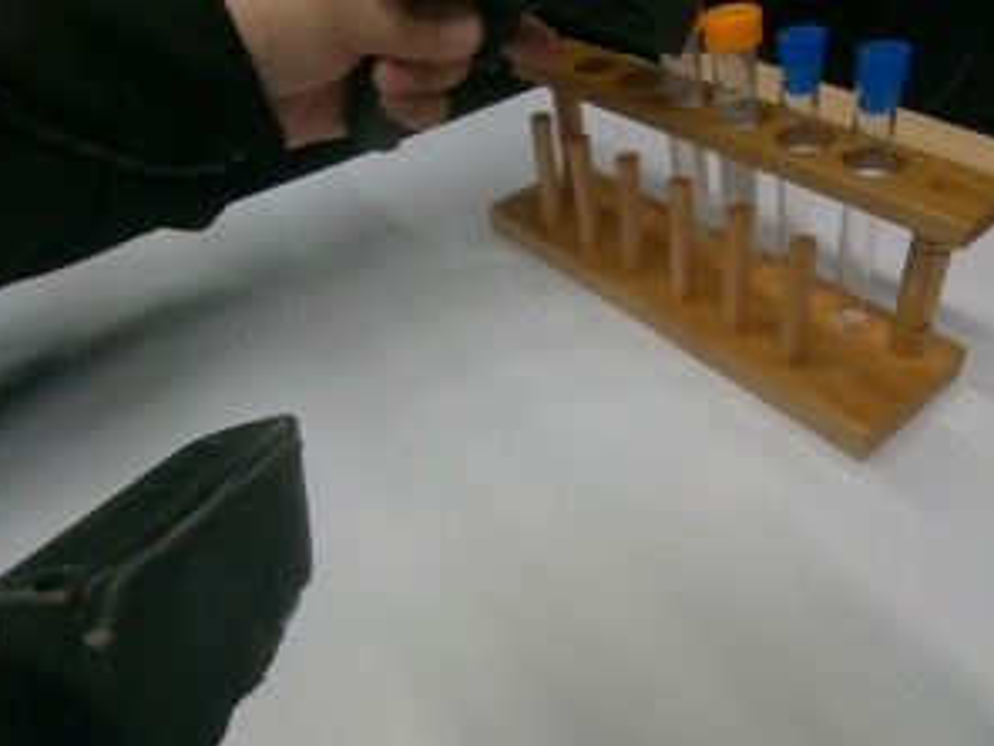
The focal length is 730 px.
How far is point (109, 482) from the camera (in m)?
0.297
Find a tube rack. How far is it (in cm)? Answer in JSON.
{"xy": [851, 378], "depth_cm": 28.3}
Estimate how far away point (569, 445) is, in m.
0.290
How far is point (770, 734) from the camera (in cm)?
20.5
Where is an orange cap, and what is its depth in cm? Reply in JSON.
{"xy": [727, 42], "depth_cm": 26.6}
